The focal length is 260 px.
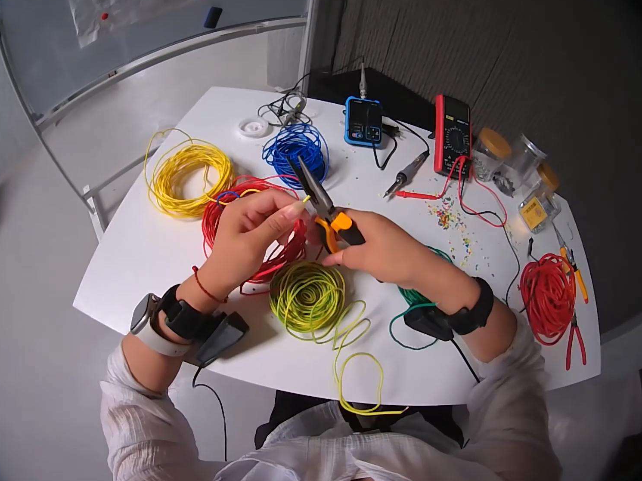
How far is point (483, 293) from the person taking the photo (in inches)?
9.08

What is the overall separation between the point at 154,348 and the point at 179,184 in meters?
0.284

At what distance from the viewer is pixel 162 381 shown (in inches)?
8.88

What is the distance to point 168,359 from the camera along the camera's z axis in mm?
225

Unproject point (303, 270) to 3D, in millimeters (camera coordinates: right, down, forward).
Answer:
(-21, 37, 317)

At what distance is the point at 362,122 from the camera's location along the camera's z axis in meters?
0.481

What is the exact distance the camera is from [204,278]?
228 millimetres

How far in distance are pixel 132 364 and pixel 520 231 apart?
0.722 metres

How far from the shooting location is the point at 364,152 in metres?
0.494

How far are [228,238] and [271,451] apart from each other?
9.35 inches

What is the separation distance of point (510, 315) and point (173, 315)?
36.1 centimetres

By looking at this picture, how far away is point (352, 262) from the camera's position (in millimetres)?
237

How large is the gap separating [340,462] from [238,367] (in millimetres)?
166

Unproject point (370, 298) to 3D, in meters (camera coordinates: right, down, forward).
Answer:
(0.068, 0.078, 0.350)

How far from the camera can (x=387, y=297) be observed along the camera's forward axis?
0.352 m

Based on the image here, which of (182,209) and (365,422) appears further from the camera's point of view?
(365,422)

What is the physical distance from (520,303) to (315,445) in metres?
0.423

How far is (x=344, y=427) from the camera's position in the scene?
1.229 ft

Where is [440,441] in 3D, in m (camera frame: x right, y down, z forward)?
(0.230, 0.370, 0.343)
